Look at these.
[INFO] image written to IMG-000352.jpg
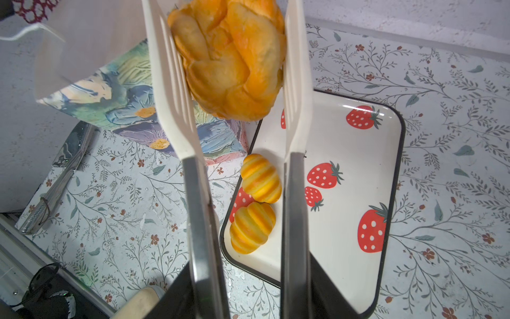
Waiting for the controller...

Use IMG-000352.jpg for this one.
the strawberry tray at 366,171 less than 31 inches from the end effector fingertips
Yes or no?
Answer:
yes
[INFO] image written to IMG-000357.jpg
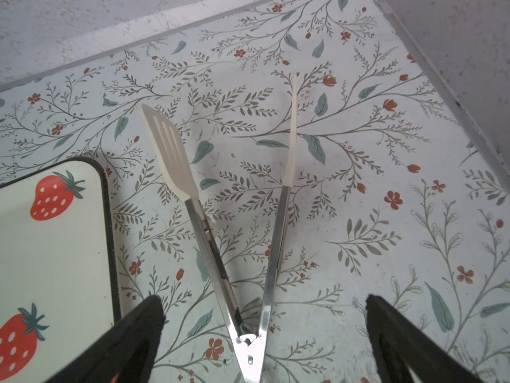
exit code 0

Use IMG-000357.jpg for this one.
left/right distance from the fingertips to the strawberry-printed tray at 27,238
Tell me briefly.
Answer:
It comes to 10.1 inches left.
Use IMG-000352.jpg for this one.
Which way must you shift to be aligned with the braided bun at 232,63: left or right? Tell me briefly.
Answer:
Confirmed: left.
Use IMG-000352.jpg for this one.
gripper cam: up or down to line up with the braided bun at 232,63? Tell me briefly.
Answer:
In the picture, up.
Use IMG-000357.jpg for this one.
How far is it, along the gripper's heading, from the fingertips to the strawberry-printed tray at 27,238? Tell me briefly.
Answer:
4.9 inches from the fingertips.
